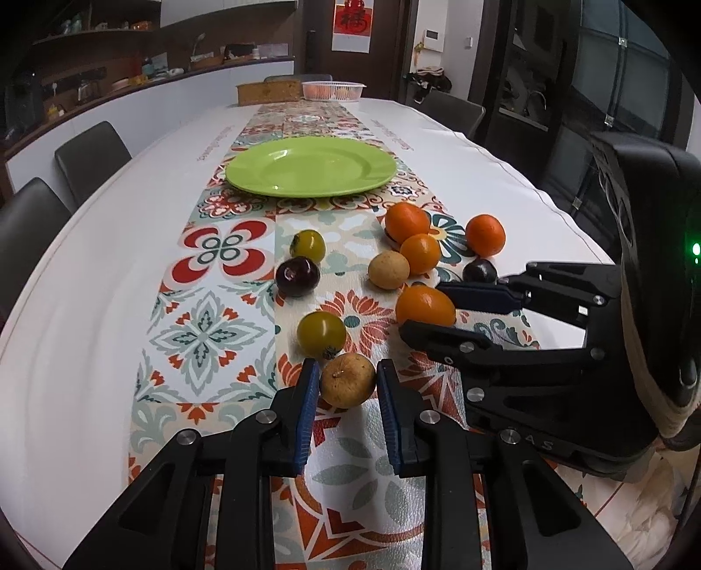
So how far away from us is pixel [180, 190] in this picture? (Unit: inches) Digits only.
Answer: 11.5
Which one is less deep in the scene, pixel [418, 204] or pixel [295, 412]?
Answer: pixel [295, 412]
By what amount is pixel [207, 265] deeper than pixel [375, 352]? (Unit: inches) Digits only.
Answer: 1.6
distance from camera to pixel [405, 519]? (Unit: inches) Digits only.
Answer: 3.8
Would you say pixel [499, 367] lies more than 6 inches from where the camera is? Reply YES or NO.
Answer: NO
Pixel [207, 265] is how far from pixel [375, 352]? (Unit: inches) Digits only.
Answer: 5.9
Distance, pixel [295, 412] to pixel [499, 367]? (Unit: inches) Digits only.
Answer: 3.1
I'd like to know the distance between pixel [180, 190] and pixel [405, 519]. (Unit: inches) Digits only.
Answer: 16.1
